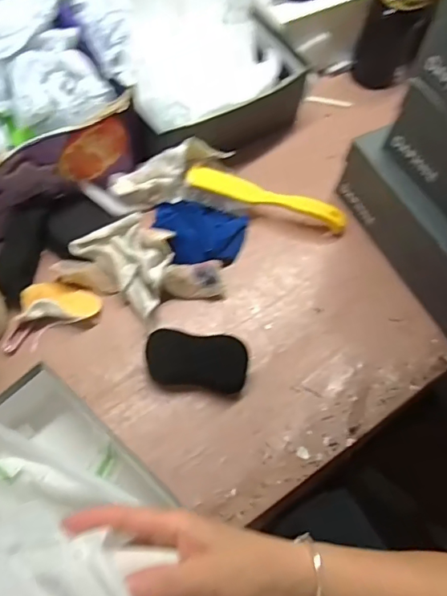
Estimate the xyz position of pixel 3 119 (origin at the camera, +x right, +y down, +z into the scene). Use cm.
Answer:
(-29.4, -23.2, 65.9)

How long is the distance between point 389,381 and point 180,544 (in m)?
0.401

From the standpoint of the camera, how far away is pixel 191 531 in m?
0.316

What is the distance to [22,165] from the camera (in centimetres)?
60.8

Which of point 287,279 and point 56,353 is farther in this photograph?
point 287,279

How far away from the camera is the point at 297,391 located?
61.8 cm

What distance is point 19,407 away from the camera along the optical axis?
547 millimetres

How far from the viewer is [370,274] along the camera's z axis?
73.3cm

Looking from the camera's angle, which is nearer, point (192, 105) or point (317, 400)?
point (317, 400)

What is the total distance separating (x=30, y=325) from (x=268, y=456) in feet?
1.108

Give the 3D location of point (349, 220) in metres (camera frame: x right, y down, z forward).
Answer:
(0.173, -0.103, 0.757)

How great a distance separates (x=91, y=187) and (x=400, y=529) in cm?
97.7

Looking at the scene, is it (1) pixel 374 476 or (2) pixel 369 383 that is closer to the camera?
(2) pixel 369 383

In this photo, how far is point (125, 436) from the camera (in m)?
0.568

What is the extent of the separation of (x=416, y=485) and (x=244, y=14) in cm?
93.7

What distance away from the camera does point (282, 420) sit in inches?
23.63

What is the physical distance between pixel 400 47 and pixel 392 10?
0.057 m

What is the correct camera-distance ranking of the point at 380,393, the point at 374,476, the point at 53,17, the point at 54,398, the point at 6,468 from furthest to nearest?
1. the point at 374,476
2. the point at 53,17
3. the point at 380,393
4. the point at 54,398
5. the point at 6,468

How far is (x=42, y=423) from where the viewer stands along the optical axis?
55.3 cm

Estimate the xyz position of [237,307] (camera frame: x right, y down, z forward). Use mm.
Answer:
(15, 18, 670)

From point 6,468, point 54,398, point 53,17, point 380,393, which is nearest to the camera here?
point 6,468

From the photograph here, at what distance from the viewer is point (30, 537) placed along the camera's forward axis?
269 millimetres

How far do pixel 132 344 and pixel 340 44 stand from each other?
0.613 m
